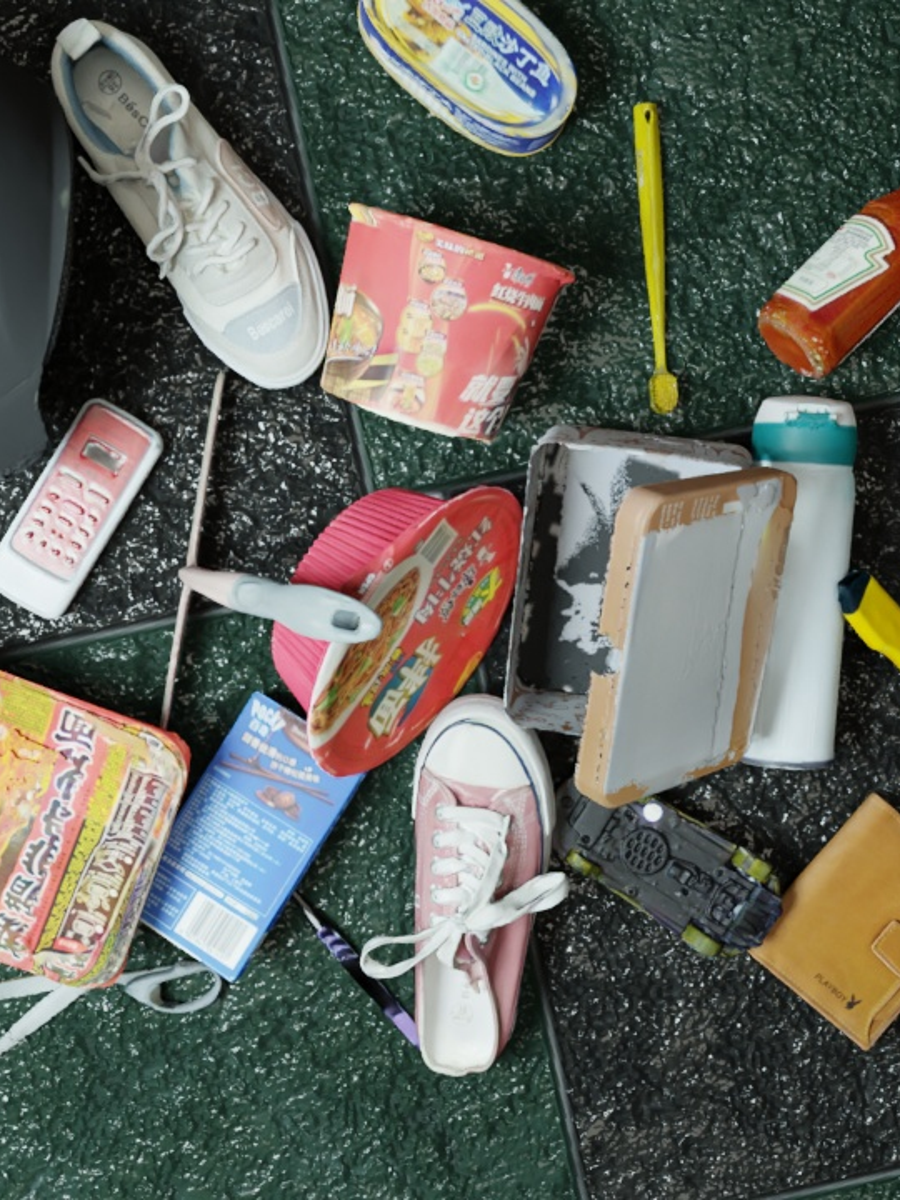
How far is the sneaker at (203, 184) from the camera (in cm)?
89.6
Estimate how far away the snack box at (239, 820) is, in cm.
94.1
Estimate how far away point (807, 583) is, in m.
0.901
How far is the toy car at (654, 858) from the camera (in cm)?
96.1
